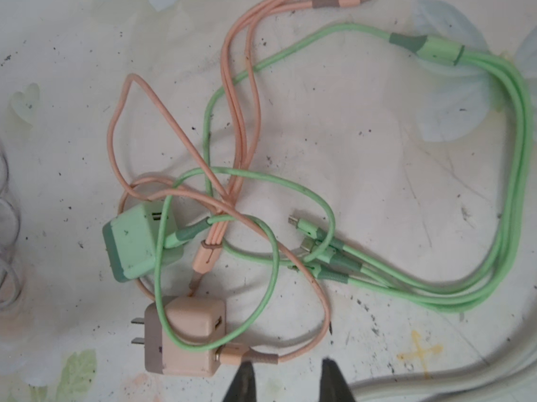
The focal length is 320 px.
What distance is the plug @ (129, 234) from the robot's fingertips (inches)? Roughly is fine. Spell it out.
Six inches.
